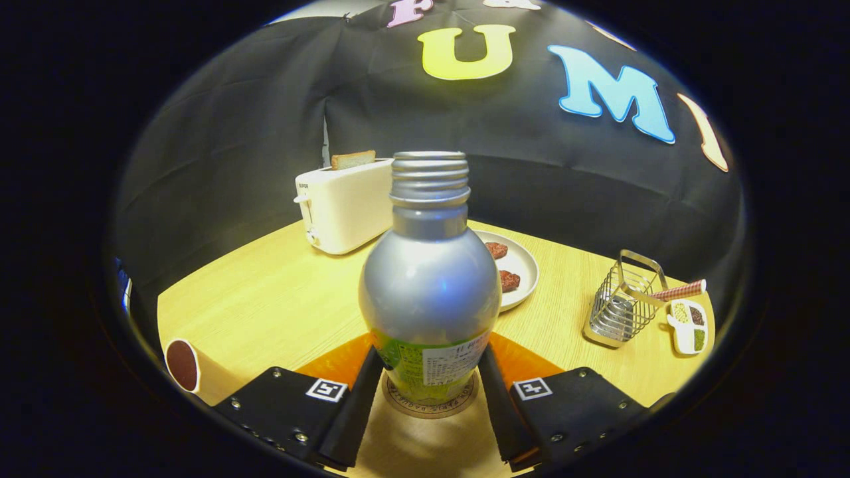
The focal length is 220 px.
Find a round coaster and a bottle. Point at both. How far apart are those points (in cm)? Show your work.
Round coaster: pixel (428, 410), depth ≈ 12.8 cm
Bottle: pixel (430, 285), depth ≈ 7.0 cm
Gap across the image ≈ 13.6 cm
Depth gap = 12.8 − 7.0 = 5.8 cm
Distance = √(gap across the image² + depth gap²) = √(13.6² + 5.8²) = 14.8 cm
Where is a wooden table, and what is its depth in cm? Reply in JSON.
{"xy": [265, 299], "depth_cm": 27.2}
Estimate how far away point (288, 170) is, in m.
0.730
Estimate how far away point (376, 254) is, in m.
0.083
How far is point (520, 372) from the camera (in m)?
0.084
